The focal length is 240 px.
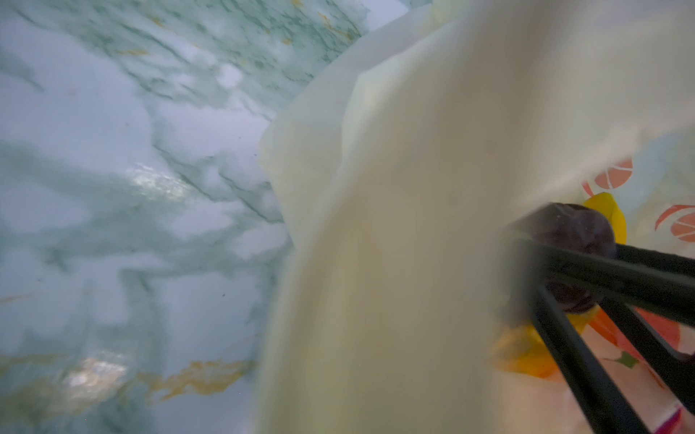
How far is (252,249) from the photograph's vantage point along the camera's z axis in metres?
0.09

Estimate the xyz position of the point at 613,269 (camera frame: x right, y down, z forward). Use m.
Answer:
(0.070, 0.018, 0.068)

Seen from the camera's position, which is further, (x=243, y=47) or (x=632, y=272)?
(x=243, y=47)

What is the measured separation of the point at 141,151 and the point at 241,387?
0.278 feet

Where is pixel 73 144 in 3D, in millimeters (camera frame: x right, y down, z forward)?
(-85, -16, 72)

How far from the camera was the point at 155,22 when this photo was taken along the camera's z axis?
8.1cm

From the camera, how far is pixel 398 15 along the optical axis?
125mm

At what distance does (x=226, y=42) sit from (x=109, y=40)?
0.03 metres

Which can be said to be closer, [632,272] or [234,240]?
[632,272]

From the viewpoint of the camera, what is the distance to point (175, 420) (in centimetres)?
8.1

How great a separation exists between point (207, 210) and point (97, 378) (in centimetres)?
5.4

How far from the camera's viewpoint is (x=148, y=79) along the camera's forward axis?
8.0 centimetres

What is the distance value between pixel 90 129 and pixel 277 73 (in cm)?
6.1

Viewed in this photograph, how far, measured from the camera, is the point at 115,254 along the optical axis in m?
0.07

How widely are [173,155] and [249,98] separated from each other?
0.03 m

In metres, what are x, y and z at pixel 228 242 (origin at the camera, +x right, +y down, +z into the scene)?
(-0.049, 0.014, 0.089)

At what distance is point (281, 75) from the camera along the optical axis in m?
0.10

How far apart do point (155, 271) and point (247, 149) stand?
4.8 centimetres

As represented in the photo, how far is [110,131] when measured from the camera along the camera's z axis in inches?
2.98

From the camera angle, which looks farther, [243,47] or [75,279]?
[243,47]

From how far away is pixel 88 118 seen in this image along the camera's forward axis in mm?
73
